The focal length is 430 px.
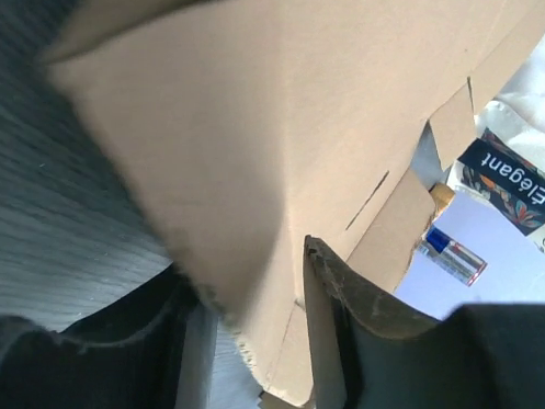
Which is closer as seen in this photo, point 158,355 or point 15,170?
point 158,355

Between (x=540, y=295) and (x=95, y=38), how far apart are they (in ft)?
2.938

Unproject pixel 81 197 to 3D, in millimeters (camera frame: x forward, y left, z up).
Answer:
(105, 47, 2)

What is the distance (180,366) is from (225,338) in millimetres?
210

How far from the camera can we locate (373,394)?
0.059 meters

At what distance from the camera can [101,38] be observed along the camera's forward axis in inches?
2.84

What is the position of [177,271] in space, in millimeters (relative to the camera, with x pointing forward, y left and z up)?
(107, 24, -16)

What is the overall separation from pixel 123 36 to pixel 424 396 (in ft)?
0.228

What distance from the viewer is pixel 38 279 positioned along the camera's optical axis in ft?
0.365

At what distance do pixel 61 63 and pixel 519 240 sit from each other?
2.954ft

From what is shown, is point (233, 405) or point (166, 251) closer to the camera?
point (166, 251)

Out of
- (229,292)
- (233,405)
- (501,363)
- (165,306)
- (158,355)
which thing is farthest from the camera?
(233,405)

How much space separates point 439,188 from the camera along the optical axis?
0.648 metres

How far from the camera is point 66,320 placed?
0.132 meters

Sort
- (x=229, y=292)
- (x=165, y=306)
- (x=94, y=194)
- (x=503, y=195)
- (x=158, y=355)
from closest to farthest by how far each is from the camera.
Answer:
1. (x=158, y=355)
2. (x=165, y=306)
3. (x=94, y=194)
4. (x=229, y=292)
5. (x=503, y=195)

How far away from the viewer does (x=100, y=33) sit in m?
0.072

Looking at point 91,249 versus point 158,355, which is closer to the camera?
point 158,355

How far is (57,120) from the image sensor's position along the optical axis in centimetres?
8.7

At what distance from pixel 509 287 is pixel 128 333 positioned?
34.23 inches

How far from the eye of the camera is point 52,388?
39mm

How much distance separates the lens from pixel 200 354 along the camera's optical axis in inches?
4.02

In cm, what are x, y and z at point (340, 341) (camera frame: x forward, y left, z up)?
(7.7, -1.2, -2.4)
